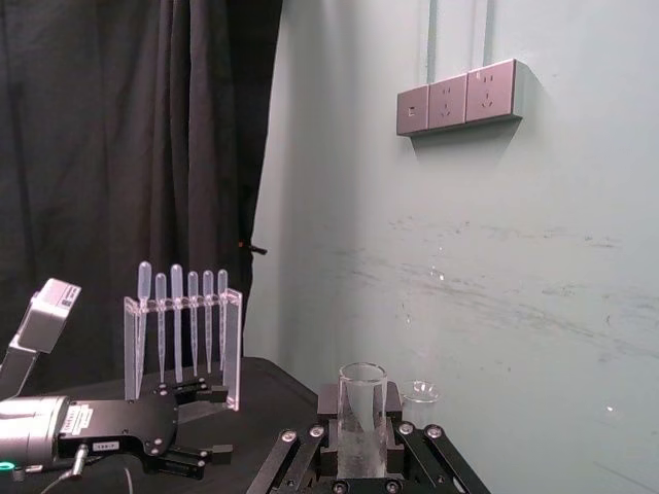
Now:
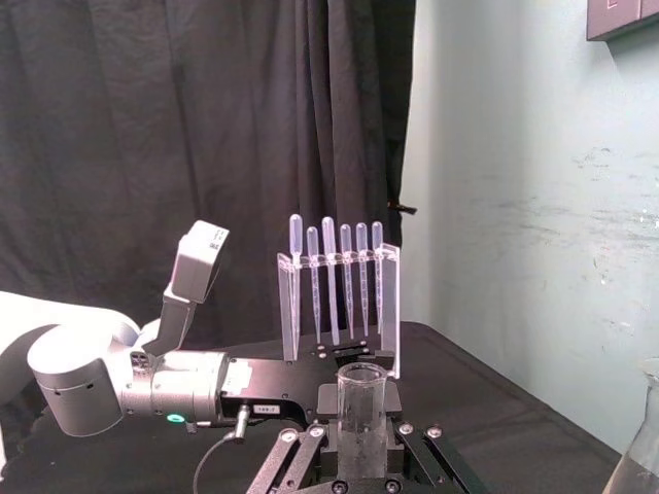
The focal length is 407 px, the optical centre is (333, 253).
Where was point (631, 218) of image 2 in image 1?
[425, 272]
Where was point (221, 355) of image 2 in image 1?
[61, 399]
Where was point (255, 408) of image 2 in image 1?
[94, 446]
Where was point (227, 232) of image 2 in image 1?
[78, 288]
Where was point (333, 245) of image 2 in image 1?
[180, 290]
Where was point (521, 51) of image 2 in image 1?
[355, 130]
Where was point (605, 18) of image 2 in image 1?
[408, 122]
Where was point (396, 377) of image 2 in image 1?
[236, 409]
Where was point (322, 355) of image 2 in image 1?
[163, 393]
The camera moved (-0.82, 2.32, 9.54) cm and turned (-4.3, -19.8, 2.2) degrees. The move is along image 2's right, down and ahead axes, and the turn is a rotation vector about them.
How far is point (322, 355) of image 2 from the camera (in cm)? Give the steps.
Match in image 1: (163, 393)
Lens distortion: small
Corrected for the turn = (163, 393) rotated by (4.3, 19.8, -2.2) degrees = (319, 354)
Parallax in x = 319 - 322 = -3 px, too small to triangulate
Estimated depth ≈ 37.1 cm
